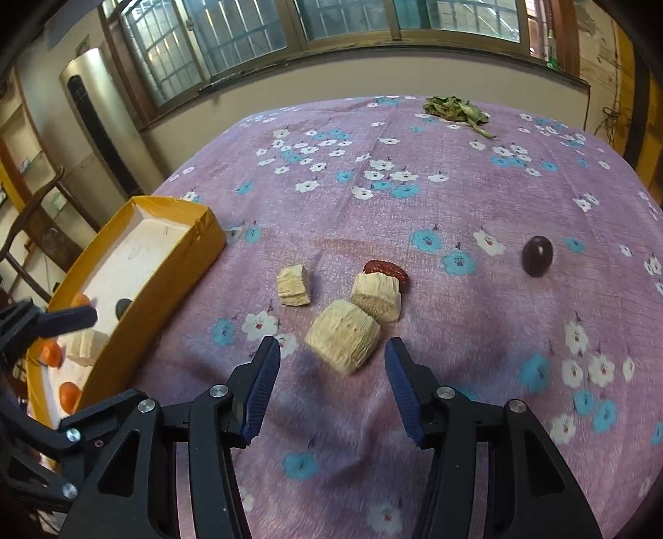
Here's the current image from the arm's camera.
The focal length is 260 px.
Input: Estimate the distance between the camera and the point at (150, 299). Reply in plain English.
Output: The point at (150, 299) sits about 16.2 cm away.
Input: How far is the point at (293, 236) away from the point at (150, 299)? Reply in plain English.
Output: About 12.8 cm.
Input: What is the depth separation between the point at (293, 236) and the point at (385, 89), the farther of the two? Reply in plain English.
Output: Estimated 65.6 cm.
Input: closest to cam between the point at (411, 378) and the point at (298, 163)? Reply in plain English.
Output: It's the point at (411, 378).
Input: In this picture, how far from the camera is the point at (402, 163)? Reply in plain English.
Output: Maybe 24.5 cm.
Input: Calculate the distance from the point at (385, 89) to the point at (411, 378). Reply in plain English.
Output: Close to 116.5 cm.
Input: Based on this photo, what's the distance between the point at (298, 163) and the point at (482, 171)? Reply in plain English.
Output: Estimated: 21.6 cm.
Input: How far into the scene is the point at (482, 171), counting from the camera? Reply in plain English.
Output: That's 21.3 cm.
